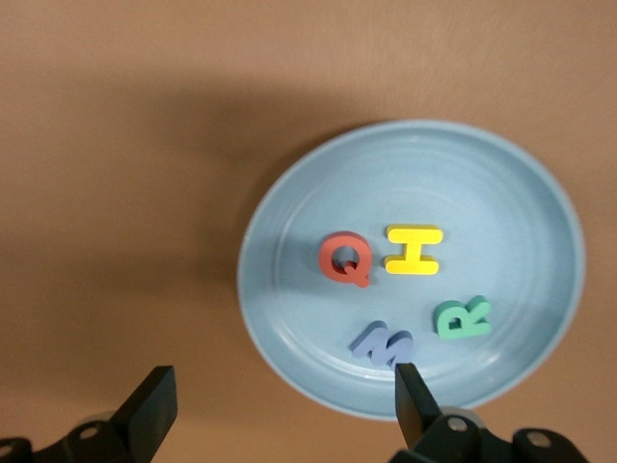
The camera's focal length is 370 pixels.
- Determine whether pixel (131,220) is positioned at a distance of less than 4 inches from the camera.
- No
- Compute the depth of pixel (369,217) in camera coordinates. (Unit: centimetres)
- Approx. 22.3 centimetres
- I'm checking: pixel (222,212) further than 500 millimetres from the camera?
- No
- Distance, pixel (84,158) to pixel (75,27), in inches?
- Approx. 2.8 inches
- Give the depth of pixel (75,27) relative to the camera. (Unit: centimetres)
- Approx. 19.8 centimetres
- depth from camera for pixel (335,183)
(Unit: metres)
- Approx. 0.215 metres
